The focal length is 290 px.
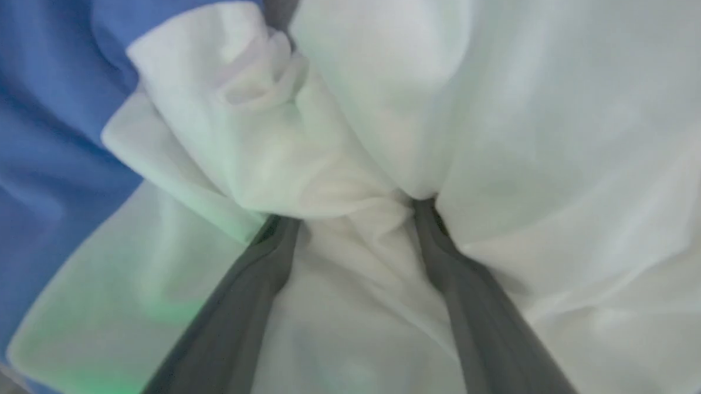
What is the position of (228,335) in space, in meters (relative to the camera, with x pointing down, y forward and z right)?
(0.030, 0.062, -0.026)

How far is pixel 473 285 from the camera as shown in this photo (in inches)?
2.76

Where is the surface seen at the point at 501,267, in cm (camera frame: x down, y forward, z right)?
(1.9, 7.7, 4.0)

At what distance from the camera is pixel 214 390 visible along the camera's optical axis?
0.179 feet

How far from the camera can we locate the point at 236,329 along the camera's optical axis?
0.209 feet

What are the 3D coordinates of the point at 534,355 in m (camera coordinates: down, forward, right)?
(0.031, 0.056, 0.036)

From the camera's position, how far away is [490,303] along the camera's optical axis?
66 mm

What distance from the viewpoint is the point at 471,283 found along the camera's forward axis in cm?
7.1

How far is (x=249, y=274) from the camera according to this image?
7.3cm

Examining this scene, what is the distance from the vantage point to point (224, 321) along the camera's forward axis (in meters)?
0.062

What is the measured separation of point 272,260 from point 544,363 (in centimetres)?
6.5

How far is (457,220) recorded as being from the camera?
84 millimetres

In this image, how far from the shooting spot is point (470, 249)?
7.8 cm
